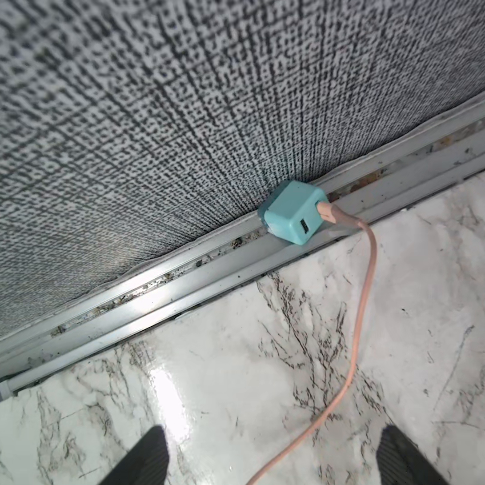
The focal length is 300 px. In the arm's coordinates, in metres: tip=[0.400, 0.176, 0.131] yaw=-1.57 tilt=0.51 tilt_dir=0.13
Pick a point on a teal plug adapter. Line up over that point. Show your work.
Teal plug adapter: pixel (294, 212)
Going straight down, the gripper lands at: (279, 352)
Gap right in the image: about 0.012 m
Gap up in the image: about 0.094 m
Image right, in the arm's axes = (cos(yaw), sin(yaw)) = (cos(-1.57), sin(-1.57)) = (0.001, -1.000)
Image up, in the arm's axes = (-sin(yaw), cos(yaw)) = (1.000, 0.001)
Move = gap right * image right + gap up * image up = 0.012 * (0.001, -1.000) + 0.094 * (1.000, 0.001) = (0.094, -0.012) m
Target = tip + move = (0.400, 0.176) + (0.094, -0.012) = (0.494, 0.164) m
Length of the move = sqrt(0.094^2 + (-0.012)^2) = 0.095 m
Lined up to begin with (within 0.02 m)? 0.095 >= 0.02, so no
